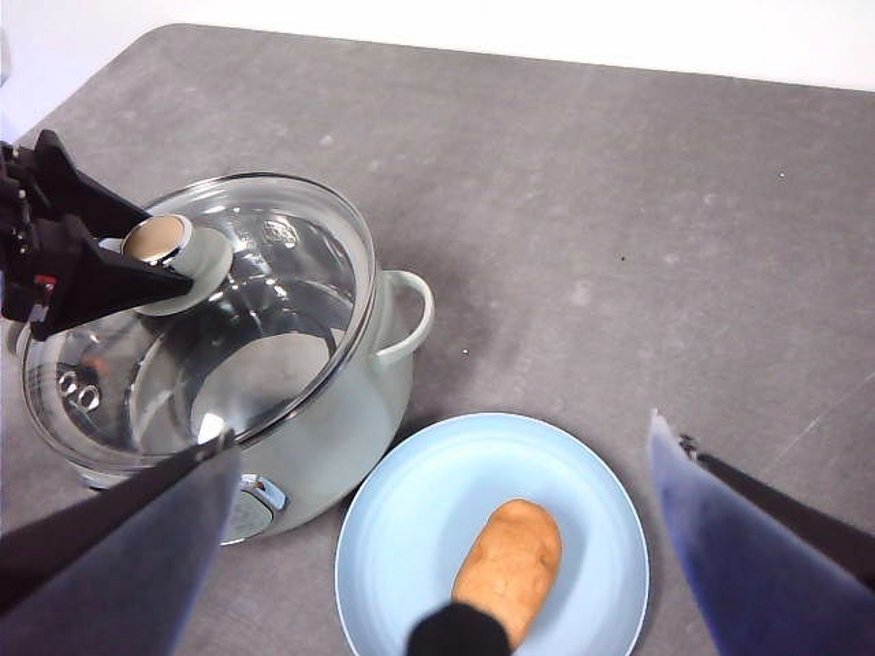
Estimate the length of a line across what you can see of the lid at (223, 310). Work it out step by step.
True span ≈ 22.7 cm
Edges: (85, 465), (330, 191)
Span in pixels = √((330 − 85)² + (465 − 191)²) = 368 px
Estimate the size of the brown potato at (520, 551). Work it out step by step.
True span ≈ 6.9 cm
Edges: (487, 613), (543, 510)
Span in pixels = √((543 − 487)² + (613 − 510)²) = 117 px
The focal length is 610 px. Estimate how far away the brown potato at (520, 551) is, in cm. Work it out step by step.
Depth = focal length × true span / span in pixels = 610 × 6.9 / 117 = 36.0 cm
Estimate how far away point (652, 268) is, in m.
0.534
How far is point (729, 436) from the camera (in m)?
0.438
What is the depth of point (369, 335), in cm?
38.4
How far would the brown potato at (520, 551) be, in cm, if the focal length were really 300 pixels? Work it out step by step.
Depth = focal length × true span / span in pixels = 300 × 6.9 / 117 = 17.7 cm
